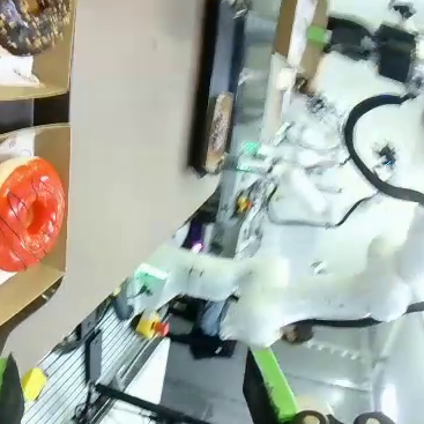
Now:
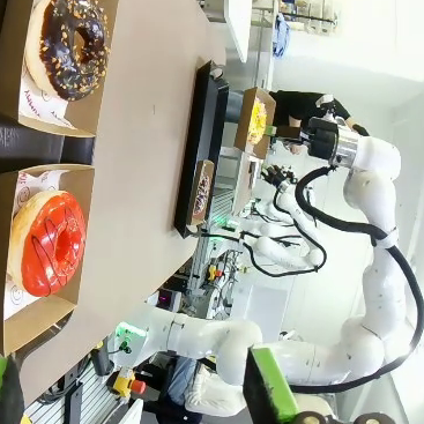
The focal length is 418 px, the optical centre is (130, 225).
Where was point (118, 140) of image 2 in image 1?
[108, 85]
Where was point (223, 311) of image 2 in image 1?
[254, 242]
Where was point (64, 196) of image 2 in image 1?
[31, 165]
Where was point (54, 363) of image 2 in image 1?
[52, 327]
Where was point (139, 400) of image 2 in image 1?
[164, 340]
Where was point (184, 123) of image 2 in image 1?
[192, 57]
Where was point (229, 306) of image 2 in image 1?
[260, 237]
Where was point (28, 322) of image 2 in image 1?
[8, 298]
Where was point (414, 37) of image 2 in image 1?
out of view
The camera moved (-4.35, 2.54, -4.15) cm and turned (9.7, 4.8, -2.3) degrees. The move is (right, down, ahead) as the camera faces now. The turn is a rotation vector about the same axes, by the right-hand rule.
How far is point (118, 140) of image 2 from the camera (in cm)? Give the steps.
Match in image 1: (108, 85)
Lens distortion: too large to triangulate
Depth by eye ≈ 51.7 cm
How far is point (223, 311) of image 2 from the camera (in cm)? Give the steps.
Match in image 1: (254, 242)
Lens distortion: small
With the camera's turn undone = (254, 242) rotated by (-9.7, -4.8, 2.3) degrees = (217, 317)
Shift in x = 217 − 223 = -6 px, too small to triangulate
Depth by eye ≈ 274.4 cm
